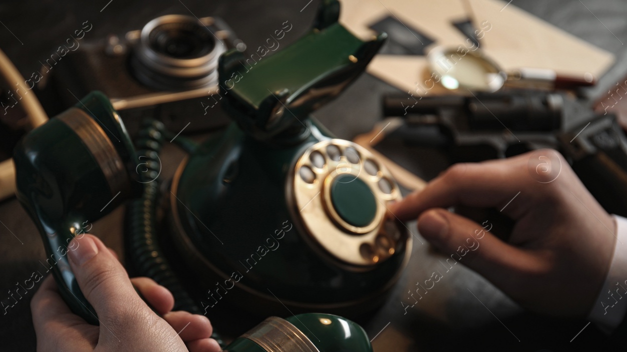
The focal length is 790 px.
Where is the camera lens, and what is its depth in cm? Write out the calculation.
Position in the image: (176, 54)
Edge pixels: (132, 57), (224, 50)
Apparent size = sqrt((224 - 132)^2 + (57 - 50)^2) = 92 px
Actual size ≈ 6.6 cm
Depth = focal length * actual size / apparent size = 790 * 6.6 / 92 = 56.7 cm
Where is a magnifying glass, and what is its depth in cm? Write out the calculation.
Position in the image: (492, 75)
Edge pixels: (428, 65), (592, 85)
Apparent size = sqrt((592 - 428)^2 + (85 - 65)^2) = 165 px
Actual size ≈ 13.7 cm
Depth = focal length * actual size / apparent size = 790 * 13.7 / 165 = 65.6 cm
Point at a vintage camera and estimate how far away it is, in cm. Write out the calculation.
Position in the image: (153, 70)
Edge pixels: (51, 80), (244, 48)
Apparent size = sqrt((244 - 51)^2 + (80 - 48)^2) = 196 px
Actual size ≈ 14.0 cm
Depth = focal length * actual size / apparent size = 790 * 14.0 / 196 = 56.4 cm
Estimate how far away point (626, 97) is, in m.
0.625
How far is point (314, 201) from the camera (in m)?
0.457
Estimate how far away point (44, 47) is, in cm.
61.8
